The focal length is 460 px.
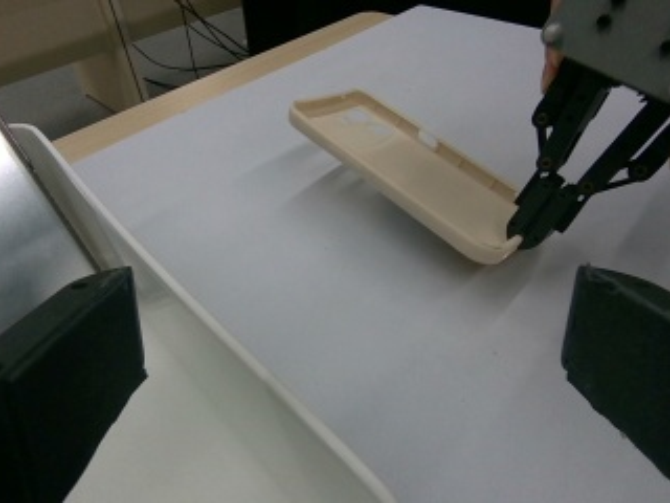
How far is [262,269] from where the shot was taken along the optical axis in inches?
11.20

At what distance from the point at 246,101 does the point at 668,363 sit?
43.8cm

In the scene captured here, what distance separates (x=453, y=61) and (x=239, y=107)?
23.9 cm

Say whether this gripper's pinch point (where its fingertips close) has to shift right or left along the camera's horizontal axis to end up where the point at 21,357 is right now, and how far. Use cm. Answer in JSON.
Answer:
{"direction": "left", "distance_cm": 4.7}

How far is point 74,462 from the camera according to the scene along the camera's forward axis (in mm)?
70

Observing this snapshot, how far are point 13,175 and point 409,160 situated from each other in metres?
0.236

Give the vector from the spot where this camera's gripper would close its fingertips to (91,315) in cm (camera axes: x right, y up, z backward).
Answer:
(-4.5, -0.3, 4.0)

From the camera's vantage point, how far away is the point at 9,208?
0.744 feet

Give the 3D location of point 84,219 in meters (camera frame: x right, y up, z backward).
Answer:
(-0.133, 0.017, -0.235)

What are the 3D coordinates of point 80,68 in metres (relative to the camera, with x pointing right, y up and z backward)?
(-1.072, 0.773, -1.858)

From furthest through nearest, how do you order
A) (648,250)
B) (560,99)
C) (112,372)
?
(648,250) → (560,99) → (112,372)

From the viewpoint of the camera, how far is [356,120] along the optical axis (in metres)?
0.341

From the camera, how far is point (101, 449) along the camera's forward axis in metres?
0.202

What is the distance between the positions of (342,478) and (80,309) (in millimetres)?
82

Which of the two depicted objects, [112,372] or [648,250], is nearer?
[112,372]

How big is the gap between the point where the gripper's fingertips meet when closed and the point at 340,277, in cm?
16.4

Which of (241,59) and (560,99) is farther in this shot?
(241,59)

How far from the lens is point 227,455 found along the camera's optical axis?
0.656 feet

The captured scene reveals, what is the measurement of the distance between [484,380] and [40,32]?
5.378ft

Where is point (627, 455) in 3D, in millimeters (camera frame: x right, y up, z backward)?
(126, -88, -200)

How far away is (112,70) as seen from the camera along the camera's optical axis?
1.622 meters

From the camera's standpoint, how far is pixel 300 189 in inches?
13.49

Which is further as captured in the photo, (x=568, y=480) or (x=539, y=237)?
(x=539, y=237)

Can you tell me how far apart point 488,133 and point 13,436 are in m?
0.400

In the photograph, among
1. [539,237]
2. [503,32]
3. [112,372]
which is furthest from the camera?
[503,32]

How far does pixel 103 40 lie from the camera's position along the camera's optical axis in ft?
4.844

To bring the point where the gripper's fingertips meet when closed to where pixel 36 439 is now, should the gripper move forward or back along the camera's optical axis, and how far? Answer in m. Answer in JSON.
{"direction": "back", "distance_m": 0.053}
